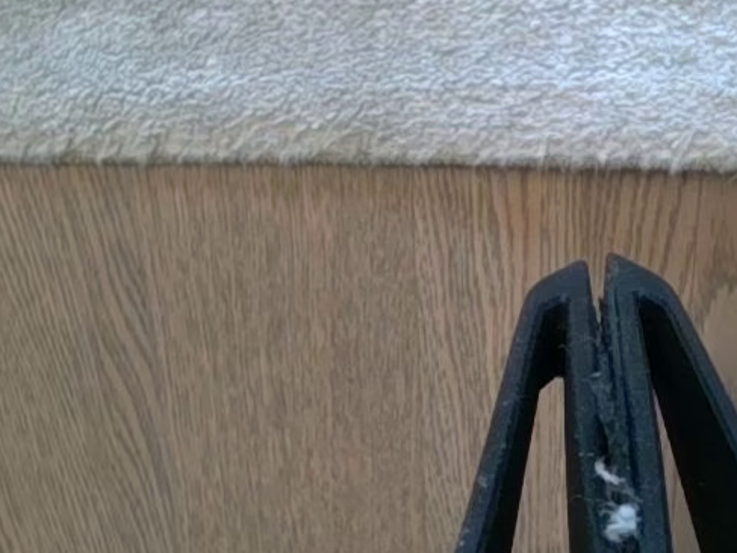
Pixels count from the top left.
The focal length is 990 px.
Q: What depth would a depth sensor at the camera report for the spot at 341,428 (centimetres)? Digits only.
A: 49.2
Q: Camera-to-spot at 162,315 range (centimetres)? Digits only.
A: 48.4
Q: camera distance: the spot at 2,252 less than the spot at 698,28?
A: Nope.
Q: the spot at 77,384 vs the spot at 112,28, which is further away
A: spot at 77,384
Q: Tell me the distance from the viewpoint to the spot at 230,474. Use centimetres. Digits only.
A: 51.1
